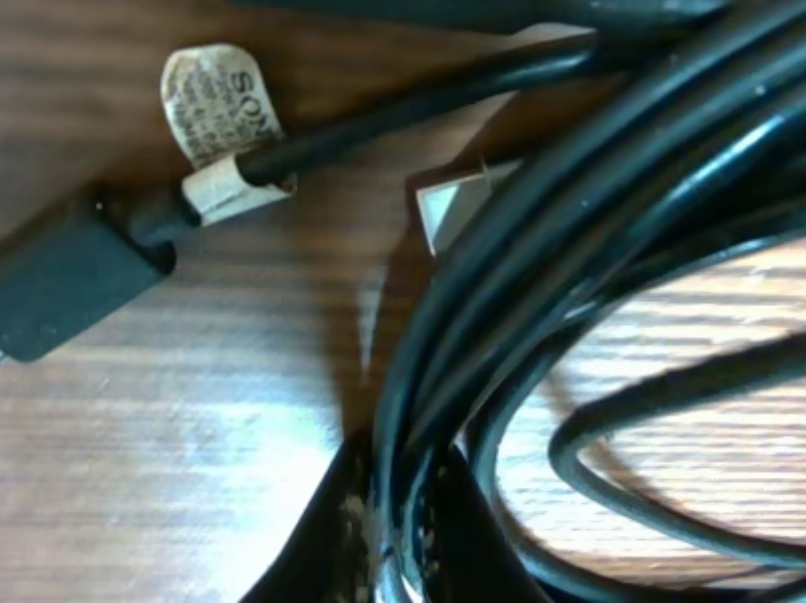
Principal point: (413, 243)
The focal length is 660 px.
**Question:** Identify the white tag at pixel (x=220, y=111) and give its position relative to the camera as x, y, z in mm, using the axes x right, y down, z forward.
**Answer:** (-19, -13, 63)

